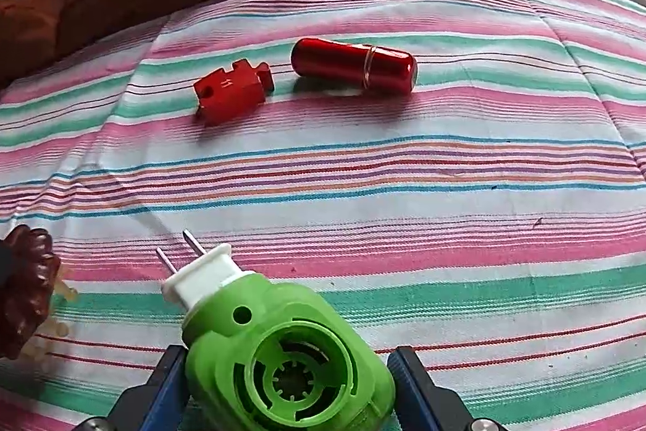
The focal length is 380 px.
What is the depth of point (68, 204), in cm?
19.8
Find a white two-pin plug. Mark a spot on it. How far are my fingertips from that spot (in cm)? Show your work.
Where the fingertips would meet: pixel (292, 356), depth ≈ 12.9 cm
White two-pin plug: pixel (190, 283), depth ≈ 11.6 cm
Forward = object depth - fingertip depth = 11.6 - 12.9 = -1.3 cm
Right of the fingertips ≈ -3.2 cm
Down from the fingertips ≈ -2.7 cm
Distance = √(forward² + right² + down²) = √((-1.3)² + (-3.2)² + (-2.7)²) = 4.4 cm
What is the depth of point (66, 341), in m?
0.155
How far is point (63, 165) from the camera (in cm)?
21.6
